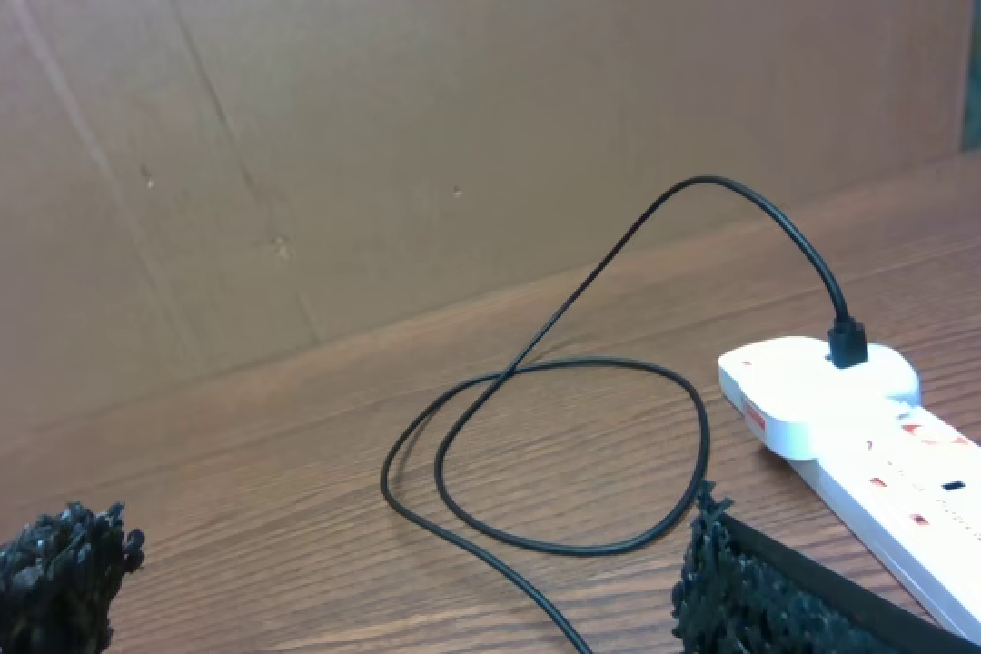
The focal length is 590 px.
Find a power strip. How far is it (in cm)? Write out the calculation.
Pixel: (894, 469)
Edge pixels: (841, 519), (939, 422)
Span in pixels = √((939 - 841)² + (519 - 422)²) = 138 px
Real span ≈ 6.6 cm
Depth = focal length × real span / span in pixels = 590 × 6.6 / 138 = 28.2 cm
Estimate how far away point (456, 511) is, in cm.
36.1
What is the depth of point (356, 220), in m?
0.61
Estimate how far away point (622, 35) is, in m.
0.53
